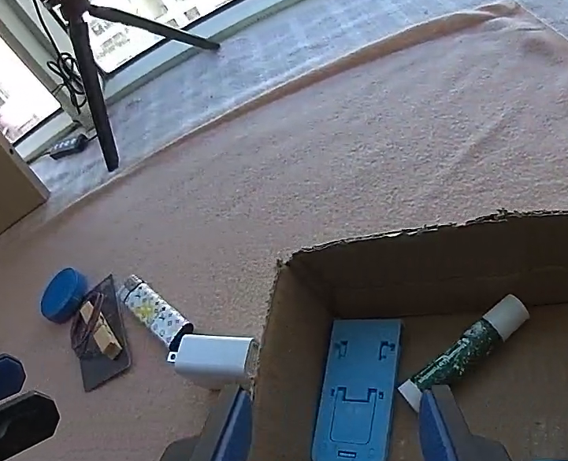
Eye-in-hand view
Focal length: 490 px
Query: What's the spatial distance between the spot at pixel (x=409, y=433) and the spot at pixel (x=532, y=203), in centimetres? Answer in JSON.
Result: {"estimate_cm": 14.8}
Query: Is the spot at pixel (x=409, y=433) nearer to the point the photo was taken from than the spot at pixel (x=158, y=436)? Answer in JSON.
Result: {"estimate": true}
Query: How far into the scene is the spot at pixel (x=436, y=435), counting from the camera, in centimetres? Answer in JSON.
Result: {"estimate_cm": 9.1}
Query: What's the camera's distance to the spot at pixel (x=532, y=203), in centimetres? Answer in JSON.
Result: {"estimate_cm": 25.3}
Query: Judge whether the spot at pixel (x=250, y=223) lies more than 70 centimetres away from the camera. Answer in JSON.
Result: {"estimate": false}
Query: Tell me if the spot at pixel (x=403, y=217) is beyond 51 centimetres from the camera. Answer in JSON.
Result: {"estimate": false}
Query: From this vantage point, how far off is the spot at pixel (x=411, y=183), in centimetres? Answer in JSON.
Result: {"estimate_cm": 30.3}
